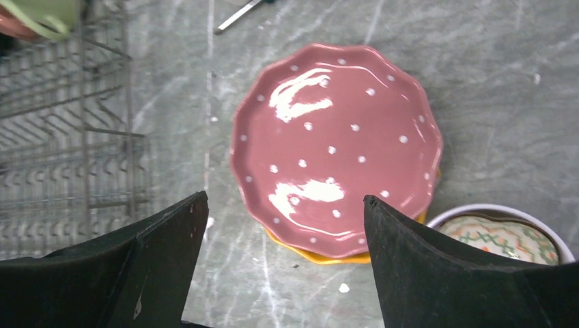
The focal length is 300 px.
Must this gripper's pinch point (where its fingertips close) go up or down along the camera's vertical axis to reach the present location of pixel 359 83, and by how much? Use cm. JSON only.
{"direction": "up", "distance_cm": 9.0}

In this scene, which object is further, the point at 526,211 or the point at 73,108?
the point at 73,108

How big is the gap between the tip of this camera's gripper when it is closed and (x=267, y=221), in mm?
160

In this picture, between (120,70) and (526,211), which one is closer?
(526,211)

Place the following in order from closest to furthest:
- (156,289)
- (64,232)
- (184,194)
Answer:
(156,289), (184,194), (64,232)

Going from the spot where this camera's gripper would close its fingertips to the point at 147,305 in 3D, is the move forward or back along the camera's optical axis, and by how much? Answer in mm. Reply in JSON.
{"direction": "back", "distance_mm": 58}

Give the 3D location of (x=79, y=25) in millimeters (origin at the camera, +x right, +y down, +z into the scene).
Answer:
(-323, -205, 439)

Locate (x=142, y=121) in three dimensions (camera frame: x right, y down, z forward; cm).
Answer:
(-20.8, -5.6, 40.2)

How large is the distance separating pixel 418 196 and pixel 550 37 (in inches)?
7.03

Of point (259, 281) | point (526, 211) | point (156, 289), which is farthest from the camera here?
point (259, 281)

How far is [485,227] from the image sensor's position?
241 mm

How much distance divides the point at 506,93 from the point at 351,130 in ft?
0.46

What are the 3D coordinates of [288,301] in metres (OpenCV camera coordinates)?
(-0.007, 0.153, 0.327)

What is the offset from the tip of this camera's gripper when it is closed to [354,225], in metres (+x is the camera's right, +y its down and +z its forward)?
(0.063, 0.042, 0.133)

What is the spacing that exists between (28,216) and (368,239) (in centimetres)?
57.7

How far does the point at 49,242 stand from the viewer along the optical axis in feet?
1.49

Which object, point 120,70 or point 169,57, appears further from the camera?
point 120,70

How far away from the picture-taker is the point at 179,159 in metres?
0.38

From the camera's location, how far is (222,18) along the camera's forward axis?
0.36 metres

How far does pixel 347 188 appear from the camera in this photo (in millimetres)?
282

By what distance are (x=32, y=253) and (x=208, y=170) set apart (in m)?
0.36

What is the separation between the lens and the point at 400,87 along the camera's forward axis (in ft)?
0.83

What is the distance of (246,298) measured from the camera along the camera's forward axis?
344mm

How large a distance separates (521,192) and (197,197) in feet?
0.90

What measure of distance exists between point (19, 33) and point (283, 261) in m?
0.52

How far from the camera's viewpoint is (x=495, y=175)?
0.868 feet

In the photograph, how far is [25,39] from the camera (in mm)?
479
